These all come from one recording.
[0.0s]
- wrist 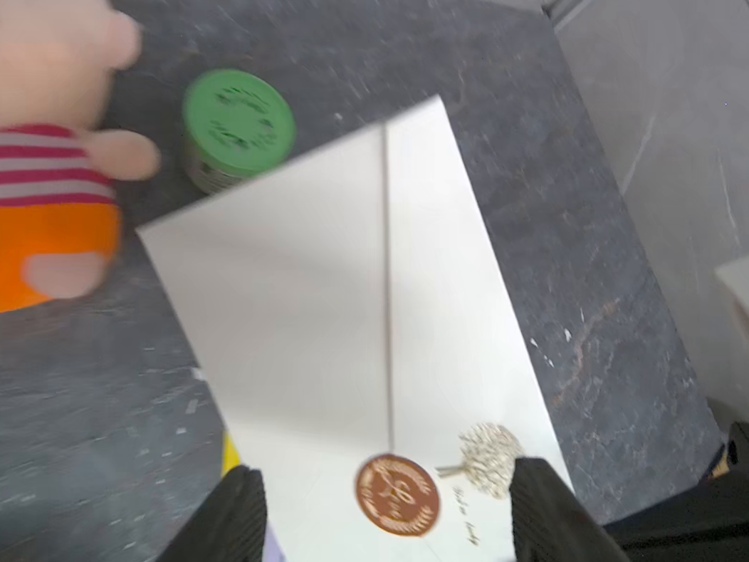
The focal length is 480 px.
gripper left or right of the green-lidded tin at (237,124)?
right

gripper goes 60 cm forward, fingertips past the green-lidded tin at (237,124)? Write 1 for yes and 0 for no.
1

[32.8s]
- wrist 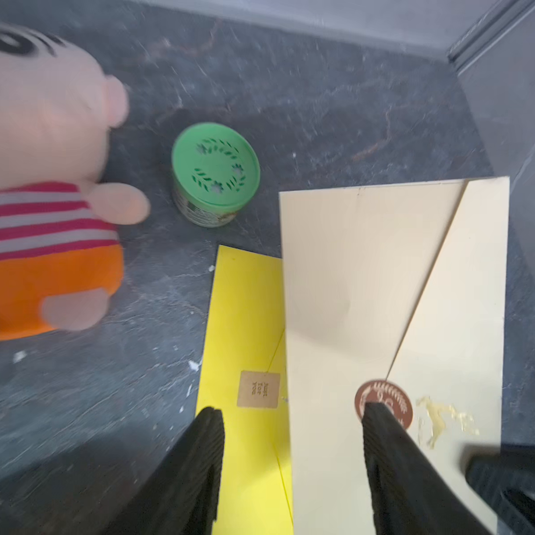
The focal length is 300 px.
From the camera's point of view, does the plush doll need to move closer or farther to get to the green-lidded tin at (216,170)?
farther

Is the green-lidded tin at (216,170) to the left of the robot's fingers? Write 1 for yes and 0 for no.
1

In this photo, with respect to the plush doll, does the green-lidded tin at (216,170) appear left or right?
right

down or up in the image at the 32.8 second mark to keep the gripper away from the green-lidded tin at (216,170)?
down

